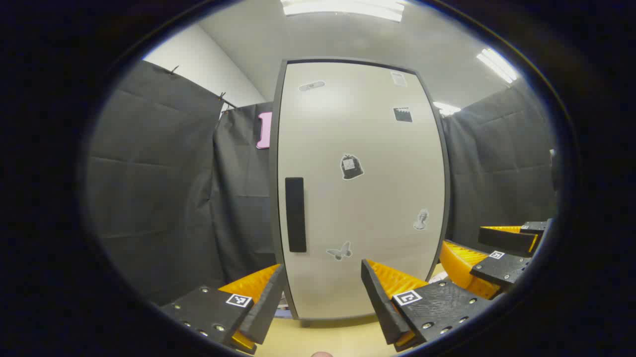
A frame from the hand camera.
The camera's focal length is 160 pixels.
Camera distance of pixel (444,159)?
A: 28.0 centimetres
B: 15.2 centimetres
Answer:
A: 28.0 centimetres
What distance is the dark bar handle at (295,214) from the camera at?
A: 24.9 centimetres
B: 6.6 centimetres
C: 3.4 centimetres
D: 12.8 centimetres
Answer:
A: 24.9 centimetres
Which one is closer up, pixel (421,241) or pixel (205,223)?
A: pixel (205,223)
B: pixel (421,241)
Answer:
B: pixel (421,241)
Given 47 centimetres, is the cabinet door at (360,188) nearer the camera than that?
A: Yes
B: No
Answer:
A: Yes
Could you check which is nearer to the camera, pixel (205,224) or pixel (283,177)?
A: pixel (205,224)
B: pixel (283,177)
Answer:
B: pixel (283,177)
